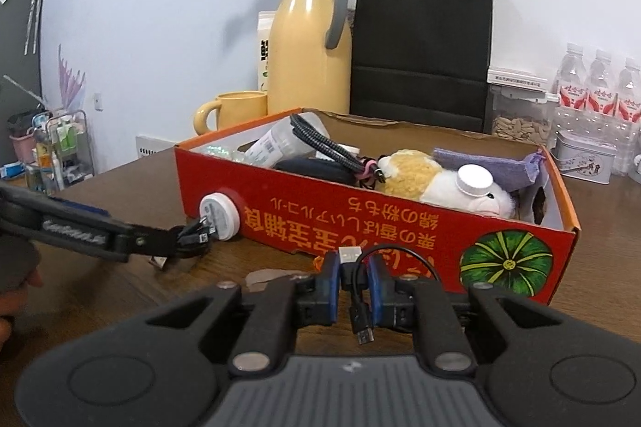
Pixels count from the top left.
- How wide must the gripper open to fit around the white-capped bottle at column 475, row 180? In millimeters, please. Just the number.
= 30
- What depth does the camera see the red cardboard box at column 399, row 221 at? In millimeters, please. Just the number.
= 210
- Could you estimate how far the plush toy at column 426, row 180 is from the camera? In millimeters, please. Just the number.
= 269
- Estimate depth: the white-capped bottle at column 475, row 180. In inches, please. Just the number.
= 9.9
